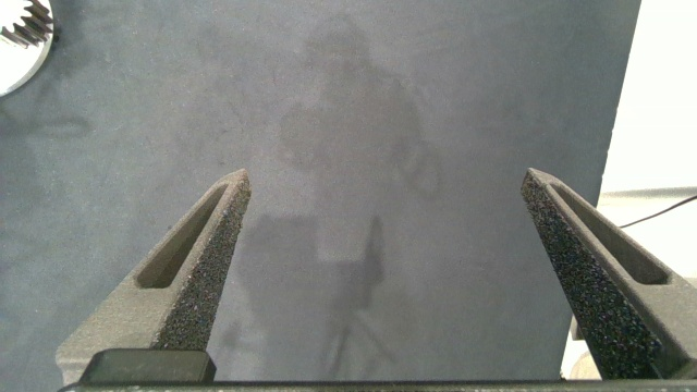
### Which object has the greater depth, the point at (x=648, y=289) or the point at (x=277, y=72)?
The point at (x=277, y=72).

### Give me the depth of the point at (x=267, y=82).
32.0 centimetres.

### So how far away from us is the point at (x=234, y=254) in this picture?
30.8 centimetres.

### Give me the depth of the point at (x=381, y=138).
33.9 centimetres.

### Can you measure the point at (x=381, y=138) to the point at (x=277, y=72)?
11.4 centimetres.

